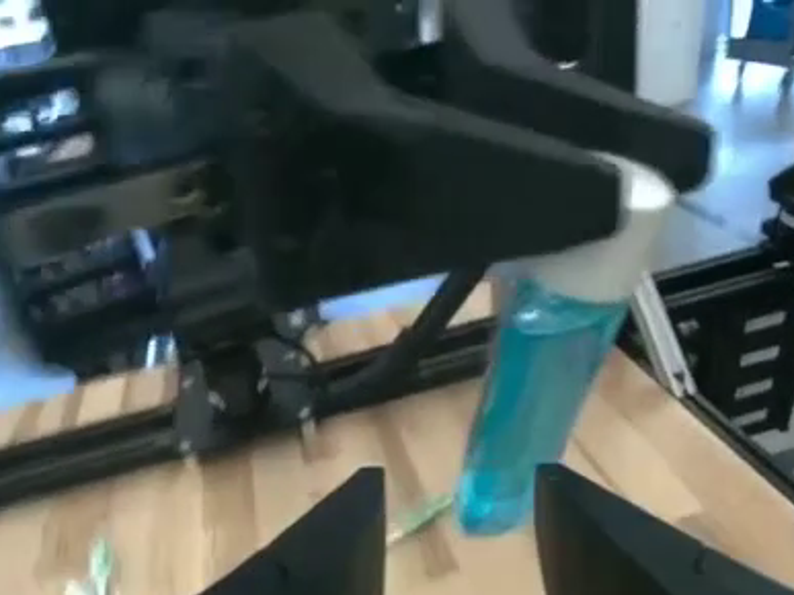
Q: How far are the fingers' ends from the white-capped teal tube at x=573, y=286?
A: Around 0.043 m.
